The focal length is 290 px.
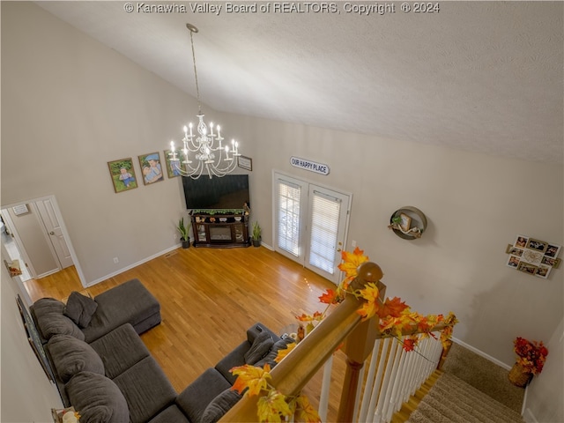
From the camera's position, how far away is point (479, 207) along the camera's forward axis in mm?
3480

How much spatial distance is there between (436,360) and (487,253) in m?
1.42

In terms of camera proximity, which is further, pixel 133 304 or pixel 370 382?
pixel 133 304

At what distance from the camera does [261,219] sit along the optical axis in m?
6.44

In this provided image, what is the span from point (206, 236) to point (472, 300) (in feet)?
16.4

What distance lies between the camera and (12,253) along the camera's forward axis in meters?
6.49

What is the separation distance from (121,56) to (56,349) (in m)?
4.22

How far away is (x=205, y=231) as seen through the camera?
21.4ft

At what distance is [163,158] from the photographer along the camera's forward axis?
18.6 feet

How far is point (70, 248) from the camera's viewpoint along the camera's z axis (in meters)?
4.96

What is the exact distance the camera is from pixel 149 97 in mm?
5121

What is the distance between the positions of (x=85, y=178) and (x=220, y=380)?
12.7 feet

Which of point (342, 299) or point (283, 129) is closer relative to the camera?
point (342, 299)

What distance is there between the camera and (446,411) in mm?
2236

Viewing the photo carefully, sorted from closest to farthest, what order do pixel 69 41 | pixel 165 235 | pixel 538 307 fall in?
pixel 538 307, pixel 69 41, pixel 165 235

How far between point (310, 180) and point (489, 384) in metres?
3.72

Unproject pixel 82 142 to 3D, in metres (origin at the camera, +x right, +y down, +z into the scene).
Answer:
(-3.18, -1.10, 4.66)

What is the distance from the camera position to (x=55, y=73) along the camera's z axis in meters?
4.17

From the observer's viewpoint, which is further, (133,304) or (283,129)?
(283,129)

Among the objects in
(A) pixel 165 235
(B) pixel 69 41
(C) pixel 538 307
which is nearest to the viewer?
(C) pixel 538 307

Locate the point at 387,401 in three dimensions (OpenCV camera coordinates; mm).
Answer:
(622, 1123, 1729)

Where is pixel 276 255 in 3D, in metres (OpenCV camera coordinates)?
(-0.12, 0.94, 6.32)

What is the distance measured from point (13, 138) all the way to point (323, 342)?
520 cm
